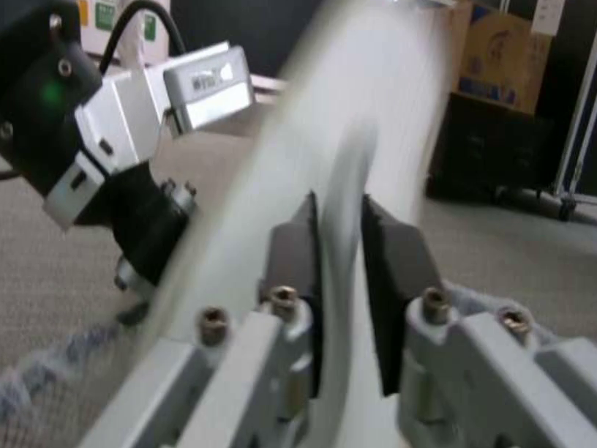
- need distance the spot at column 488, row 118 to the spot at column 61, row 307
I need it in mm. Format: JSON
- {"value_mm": 1981}
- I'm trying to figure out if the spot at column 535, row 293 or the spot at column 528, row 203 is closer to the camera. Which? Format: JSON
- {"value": "spot at column 535, row 293"}
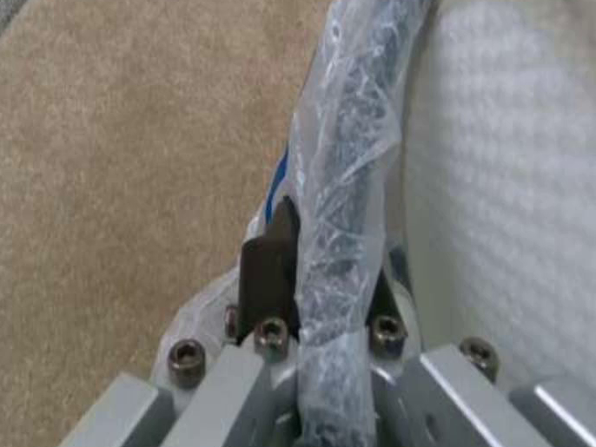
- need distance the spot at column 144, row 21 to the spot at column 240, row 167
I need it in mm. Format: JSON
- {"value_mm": 175}
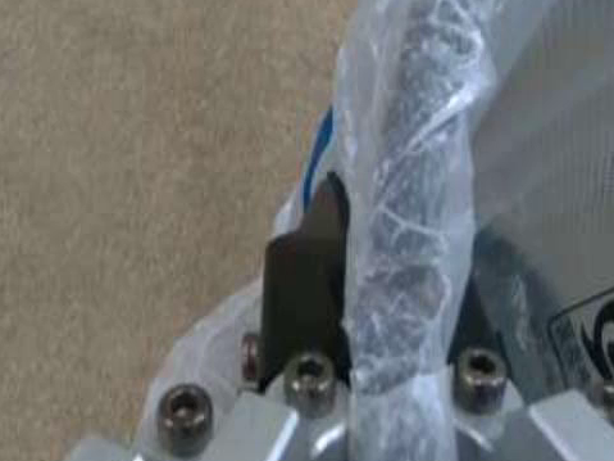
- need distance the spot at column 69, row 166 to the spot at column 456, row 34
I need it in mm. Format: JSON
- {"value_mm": 340}
